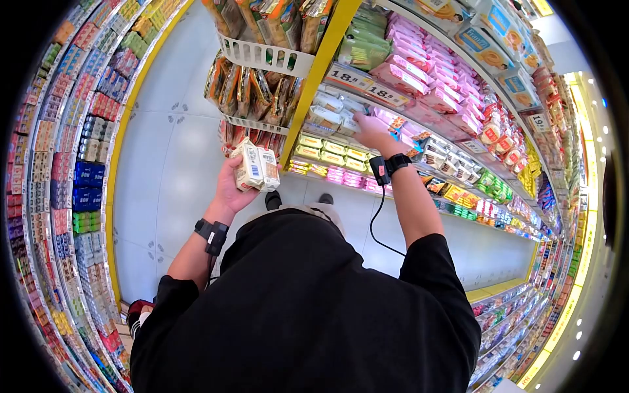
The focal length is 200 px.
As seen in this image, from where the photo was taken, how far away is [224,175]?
1.340 ft

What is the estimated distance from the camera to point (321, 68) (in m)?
0.345

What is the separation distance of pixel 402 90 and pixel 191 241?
0.553 m

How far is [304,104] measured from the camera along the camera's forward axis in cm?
48.0

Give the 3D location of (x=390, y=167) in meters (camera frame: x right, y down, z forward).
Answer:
(0.188, -0.082, 0.454)

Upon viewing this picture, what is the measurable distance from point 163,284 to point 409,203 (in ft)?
1.778

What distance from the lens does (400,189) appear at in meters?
0.433

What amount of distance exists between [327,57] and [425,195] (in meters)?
0.355

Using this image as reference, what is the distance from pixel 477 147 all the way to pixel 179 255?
2.771ft

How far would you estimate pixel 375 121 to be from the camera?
504 mm

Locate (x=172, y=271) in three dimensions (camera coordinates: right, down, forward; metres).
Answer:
(-0.297, 0.149, 0.336)

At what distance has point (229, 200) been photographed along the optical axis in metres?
0.429

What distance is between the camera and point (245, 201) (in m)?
0.461

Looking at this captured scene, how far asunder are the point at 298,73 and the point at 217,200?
33.9cm

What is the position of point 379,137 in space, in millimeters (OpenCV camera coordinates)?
(172, -164, 480)

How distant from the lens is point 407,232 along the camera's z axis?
413 mm

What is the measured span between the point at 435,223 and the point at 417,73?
319mm

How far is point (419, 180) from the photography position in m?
0.421
